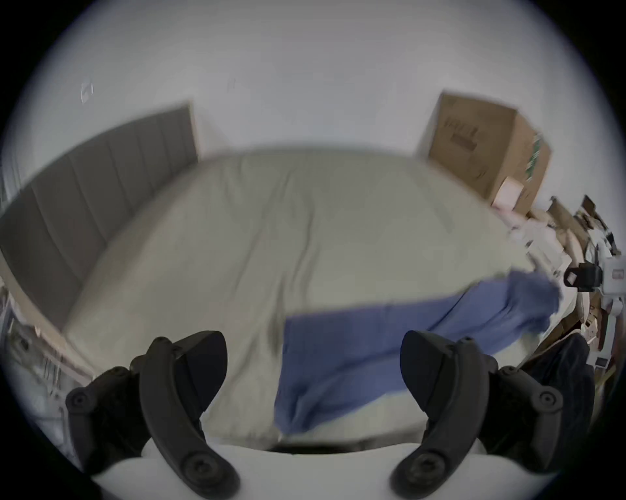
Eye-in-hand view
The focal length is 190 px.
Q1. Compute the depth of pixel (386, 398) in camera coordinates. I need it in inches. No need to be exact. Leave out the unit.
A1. 7

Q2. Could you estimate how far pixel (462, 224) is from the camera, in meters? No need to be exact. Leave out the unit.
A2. 0.45

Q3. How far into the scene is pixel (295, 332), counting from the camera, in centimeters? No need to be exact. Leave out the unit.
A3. 24

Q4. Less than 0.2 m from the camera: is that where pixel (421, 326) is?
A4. no

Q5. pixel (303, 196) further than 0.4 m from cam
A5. yes

